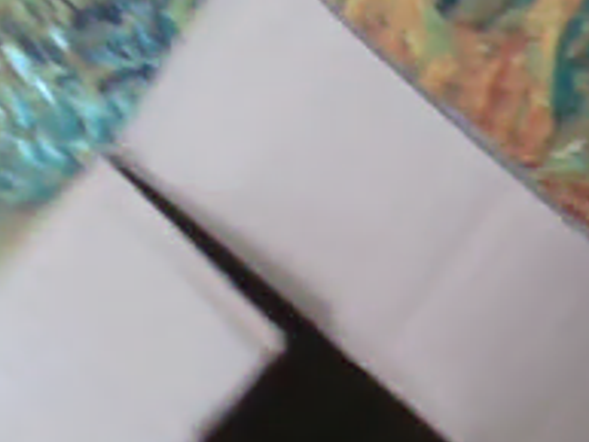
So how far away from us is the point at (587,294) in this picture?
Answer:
9.3 in.
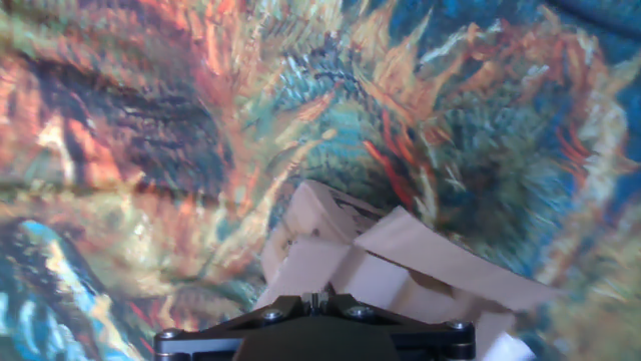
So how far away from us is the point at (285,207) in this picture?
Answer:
19.1 in.
